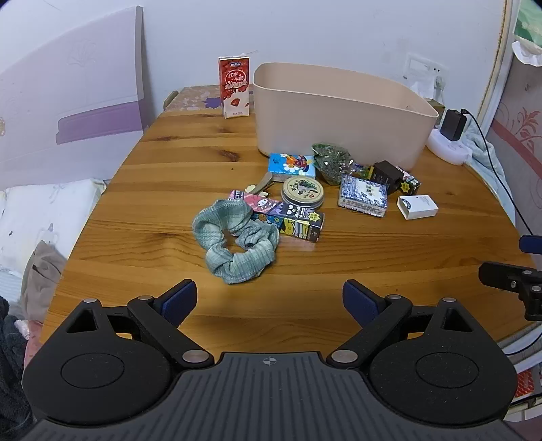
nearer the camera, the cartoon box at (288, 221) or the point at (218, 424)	The point at (218, 424).
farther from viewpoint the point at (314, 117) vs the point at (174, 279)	The point at (314, 117).
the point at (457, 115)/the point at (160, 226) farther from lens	The point at (457, 115).
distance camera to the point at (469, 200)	35.5 cm.
